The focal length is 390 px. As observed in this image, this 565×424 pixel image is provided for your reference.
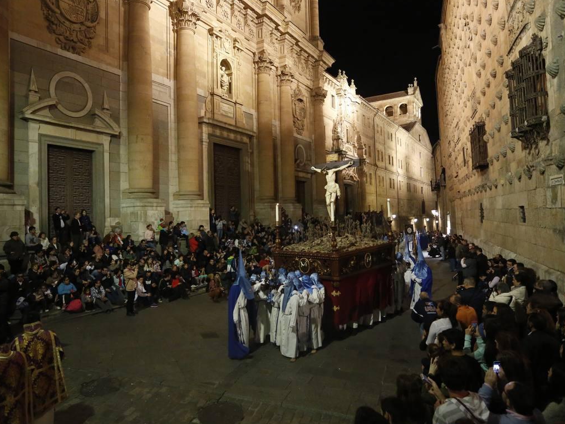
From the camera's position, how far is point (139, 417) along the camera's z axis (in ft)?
16.9

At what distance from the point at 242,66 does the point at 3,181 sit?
49.7 ft

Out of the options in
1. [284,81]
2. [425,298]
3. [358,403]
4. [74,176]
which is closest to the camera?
[358,403]

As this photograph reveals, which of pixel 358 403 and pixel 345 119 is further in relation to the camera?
pixel 345 119

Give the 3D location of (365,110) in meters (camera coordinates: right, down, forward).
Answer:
(9.42, -11.67, 45.05)

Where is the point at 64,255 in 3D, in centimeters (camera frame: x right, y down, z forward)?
(-683, 136, 1186)

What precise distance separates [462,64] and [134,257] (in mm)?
18503

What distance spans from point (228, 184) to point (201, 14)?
8932 mm

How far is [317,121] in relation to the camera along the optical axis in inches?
1215

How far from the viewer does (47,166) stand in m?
13.6

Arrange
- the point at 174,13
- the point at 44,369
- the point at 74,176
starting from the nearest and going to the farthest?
the point at 44,369
the point at 74,176
the point at 174,13

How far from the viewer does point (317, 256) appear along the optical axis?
878cm

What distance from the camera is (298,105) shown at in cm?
2889

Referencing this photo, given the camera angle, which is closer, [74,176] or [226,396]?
[226,396]

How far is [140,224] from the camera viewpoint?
612 inches

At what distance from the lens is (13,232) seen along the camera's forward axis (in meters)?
10.7

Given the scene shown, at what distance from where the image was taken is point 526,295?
271 inches

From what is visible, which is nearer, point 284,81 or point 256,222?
point 256,222

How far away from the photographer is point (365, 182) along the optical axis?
4257cm

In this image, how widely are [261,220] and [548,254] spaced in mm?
16750

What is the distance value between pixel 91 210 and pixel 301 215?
558 inches

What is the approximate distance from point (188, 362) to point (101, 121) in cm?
1180

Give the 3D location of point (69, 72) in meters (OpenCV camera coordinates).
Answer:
(-8.02, -5.24, 14.21)
